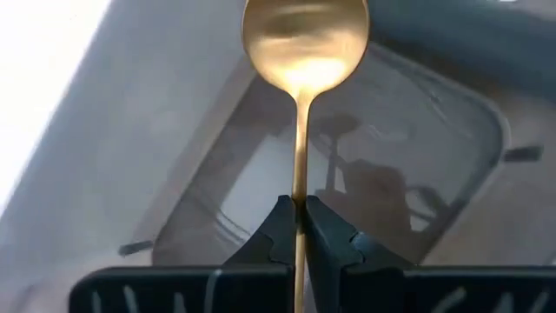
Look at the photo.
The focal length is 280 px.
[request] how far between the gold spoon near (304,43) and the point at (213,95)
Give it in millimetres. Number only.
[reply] 89
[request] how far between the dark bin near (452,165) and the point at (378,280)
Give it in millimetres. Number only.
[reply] 105
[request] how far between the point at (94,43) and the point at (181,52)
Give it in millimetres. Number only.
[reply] 85
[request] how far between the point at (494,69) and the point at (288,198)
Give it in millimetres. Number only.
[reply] 109
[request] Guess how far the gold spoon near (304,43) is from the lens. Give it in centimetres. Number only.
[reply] 10.3
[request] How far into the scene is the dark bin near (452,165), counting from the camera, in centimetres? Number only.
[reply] 12.7
